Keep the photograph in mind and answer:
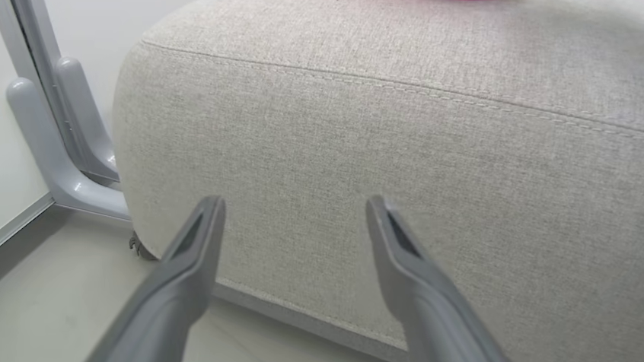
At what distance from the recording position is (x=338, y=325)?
0.327m

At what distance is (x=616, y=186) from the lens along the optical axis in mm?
200

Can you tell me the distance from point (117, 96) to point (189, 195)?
108 mm

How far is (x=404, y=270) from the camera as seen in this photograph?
79 millimetres

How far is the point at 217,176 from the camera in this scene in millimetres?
282

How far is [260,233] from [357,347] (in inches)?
6.33

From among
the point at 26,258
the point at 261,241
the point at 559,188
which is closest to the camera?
the point at 559,188

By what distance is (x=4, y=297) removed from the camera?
18.11 inches

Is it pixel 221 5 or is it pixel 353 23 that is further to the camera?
pixel 221 5

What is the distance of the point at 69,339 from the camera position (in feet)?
1.390

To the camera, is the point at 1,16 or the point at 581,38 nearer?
the point at 581,38

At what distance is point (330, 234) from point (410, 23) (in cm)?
15.7

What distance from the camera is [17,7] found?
0.414 metres

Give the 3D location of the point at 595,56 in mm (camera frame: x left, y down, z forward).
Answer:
(-165, -75, 228)

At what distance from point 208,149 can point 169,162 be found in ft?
0.150

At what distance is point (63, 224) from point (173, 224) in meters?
0.367

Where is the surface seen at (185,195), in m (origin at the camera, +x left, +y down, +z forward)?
(0.114, 0.012, 0.307)

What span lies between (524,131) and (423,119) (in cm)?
5.5

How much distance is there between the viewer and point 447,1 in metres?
0.285

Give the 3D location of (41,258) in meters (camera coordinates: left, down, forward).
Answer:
(0.407, 0.113, 0.515)

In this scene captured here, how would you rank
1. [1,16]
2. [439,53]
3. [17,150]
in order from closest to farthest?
[439,53], [1,16], [17,150]

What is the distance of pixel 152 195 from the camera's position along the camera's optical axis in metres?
0.328
